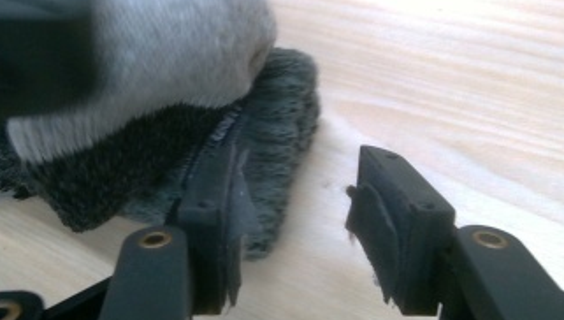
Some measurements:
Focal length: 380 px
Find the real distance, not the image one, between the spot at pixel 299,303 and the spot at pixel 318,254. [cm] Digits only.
2
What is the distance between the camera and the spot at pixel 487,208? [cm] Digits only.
16
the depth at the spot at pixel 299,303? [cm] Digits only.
16
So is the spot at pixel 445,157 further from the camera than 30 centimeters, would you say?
no
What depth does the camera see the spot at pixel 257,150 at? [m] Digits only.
0.16
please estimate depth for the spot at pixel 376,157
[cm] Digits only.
10
